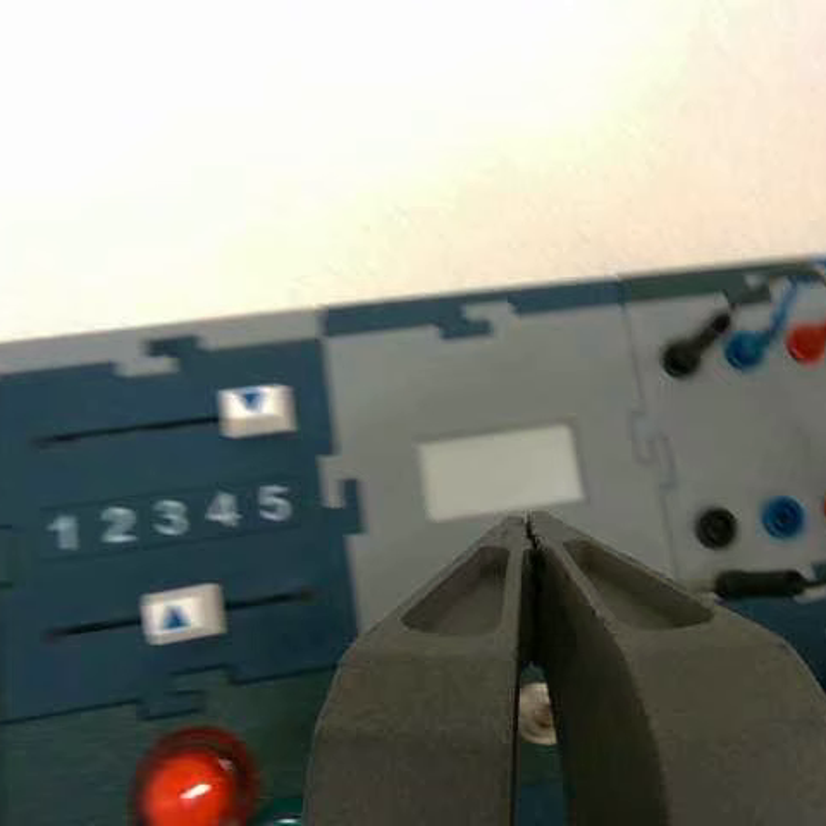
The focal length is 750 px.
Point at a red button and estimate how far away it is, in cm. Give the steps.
Position in the image: (198, 773)
Edge pixels: (138, 776), (255, 776)
Size in the image = 255 - 138 = 117 px
Physical size: about 3.0 cm
Distance = focal length * physical size / size in the image = 750 * 3.0 / 117 = 19.2 cm
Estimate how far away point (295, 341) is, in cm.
23.3
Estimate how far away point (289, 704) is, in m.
0.21
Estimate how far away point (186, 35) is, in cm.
34.6
